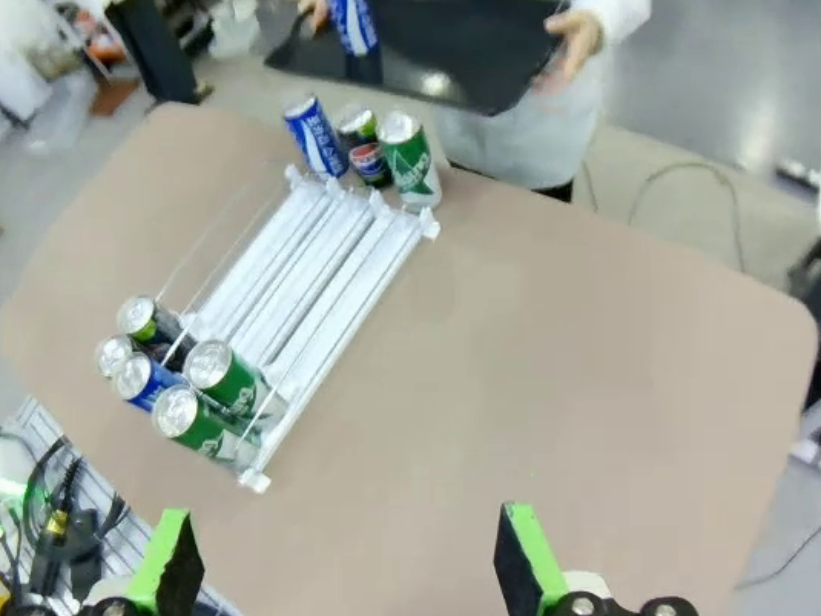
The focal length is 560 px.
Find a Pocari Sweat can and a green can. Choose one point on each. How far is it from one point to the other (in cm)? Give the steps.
Pocari Sweat can: at (350, 14), depth ≈ 66.0 cm
Green can: at (230, 381), depth ≈ 51.7 cm
Offset across the image ≈ 48.6 cm
Depth offset = 66.0 - 51.7 = 14.3 cm
Total distance = sqrt(offset across the image^2 + depth offset^2) = sqrt(48.6^2 + 14.3^2) = 50.7 cm
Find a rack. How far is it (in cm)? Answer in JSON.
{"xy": [306, 271], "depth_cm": 69.9}
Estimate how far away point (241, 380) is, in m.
0.53
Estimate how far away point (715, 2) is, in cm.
189.7
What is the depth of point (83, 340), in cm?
79.7
